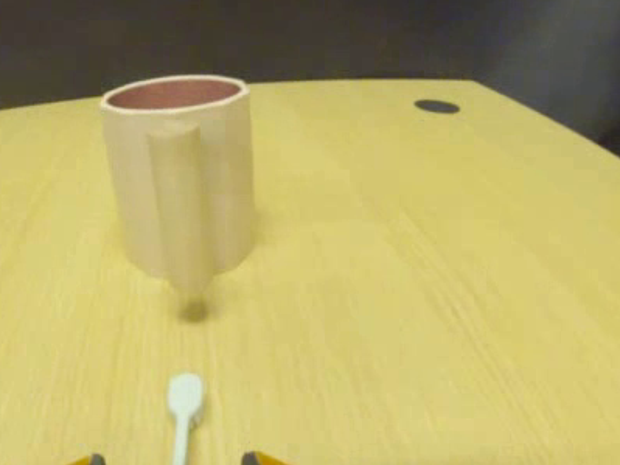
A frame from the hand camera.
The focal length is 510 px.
Which is the more faraway one, point x=406, y=336 or point x=557, y=108?
point x=557, y=108
In terms of depth, which comes first from the camera: point x=395, y=366 or point x=327, y=20?
point x=395, y=366
How far away from the viewer does point x=47, y=165 sit? I need it in m. Digits only.
0.396
how far apart point x=434, y=244 and point x=557, y=108
I need it in m. Digits only.
0.577
From this vantage point, how far off is point x=76, y=383? I need it in m. Digits only.
0.188
What is the depth value of point x=434, y=244? I need it in m. Digits only.
0.308
Can you estimate how far point x=47, y=165 is from point x=76, y=383? I need it in m. Digits only.
0.286
